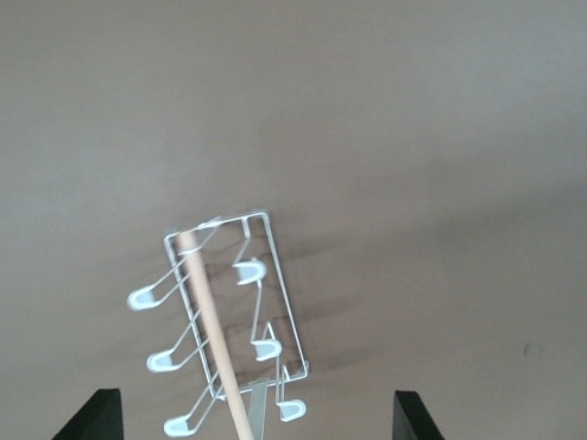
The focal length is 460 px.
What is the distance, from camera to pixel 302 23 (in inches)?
22.25

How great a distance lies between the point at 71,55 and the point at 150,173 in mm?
169

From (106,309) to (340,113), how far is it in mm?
396

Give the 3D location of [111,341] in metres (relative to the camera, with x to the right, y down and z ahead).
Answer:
(-0.245, 0.164, 0.605)

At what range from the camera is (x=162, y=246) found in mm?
593

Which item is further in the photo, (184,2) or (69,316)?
(69,316)

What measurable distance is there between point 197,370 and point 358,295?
0.24 meters

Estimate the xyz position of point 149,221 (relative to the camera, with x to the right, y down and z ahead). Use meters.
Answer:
(-0.186, 0.003, 0.589)

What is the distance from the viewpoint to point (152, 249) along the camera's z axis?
0.59 m

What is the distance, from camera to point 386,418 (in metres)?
0.62

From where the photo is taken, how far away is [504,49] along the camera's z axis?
57.2cm

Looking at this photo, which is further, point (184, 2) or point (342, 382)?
point (342, 382)

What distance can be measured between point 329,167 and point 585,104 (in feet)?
1.07

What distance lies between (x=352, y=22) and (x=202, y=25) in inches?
7.10

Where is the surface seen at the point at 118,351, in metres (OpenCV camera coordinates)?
(-0.237, 0.177, 0.607)

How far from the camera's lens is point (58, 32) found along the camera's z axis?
562 millimetres

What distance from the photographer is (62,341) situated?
60.4 centimetres

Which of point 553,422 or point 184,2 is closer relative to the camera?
point 184,2

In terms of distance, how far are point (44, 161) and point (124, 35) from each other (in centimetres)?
18.6

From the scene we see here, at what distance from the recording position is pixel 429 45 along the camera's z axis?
1.870ft

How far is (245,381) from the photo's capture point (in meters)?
0.61
